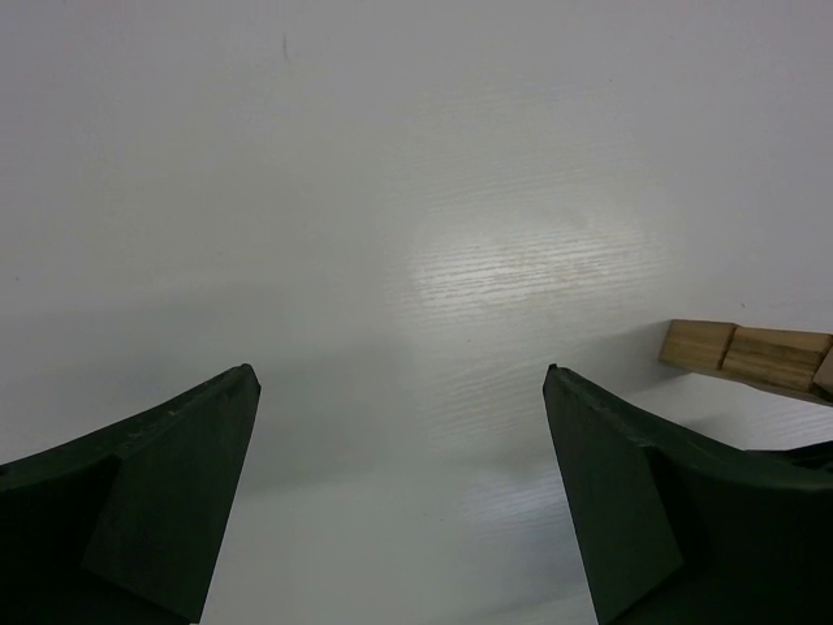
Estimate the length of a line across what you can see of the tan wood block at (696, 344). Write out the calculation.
Real size ≈ 3.2 cm
Edge pixels: (688, 370), (704, 322)
Apparent size = √((704 - 688)² + (370 - 322)²) = 51 px
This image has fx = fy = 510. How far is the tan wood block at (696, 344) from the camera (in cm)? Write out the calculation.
Distance = focal length × real size / apparent size = 510 × 3.2 / 51 = 32.0 cm
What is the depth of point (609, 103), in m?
0.340
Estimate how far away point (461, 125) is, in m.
0.328
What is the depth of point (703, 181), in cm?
35.1
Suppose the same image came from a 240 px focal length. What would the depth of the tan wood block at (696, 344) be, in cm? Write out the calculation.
Distance = focal length × real size / apparent size = 240 × 3.2 / 51 = 15.1 cm
